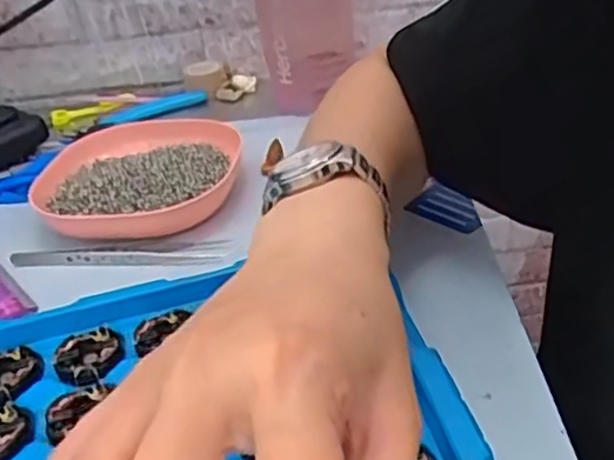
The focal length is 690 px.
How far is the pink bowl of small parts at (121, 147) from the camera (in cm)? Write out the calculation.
Edge pixels: (30, 186), (236, 178)
Actual size across the view ≈ 14.5 cm
Size in the image = √((236 − 30)² + (186 − 178)²) = 206 px
Depth = focal length × actual size / size in the image = 690 × 14.5 / 206 = 48.6 cm
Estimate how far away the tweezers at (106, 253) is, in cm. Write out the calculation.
Edge pixels: (10, 256), (230, 253)
Actual size across the view ≈ 13.7 cm
Size in the image = √((230 − 10)² + (256 − 253)²) = 220 px
Depth = focal length × actual size / size in the image = 690 × 13.7 / 220 = 43.0 cm
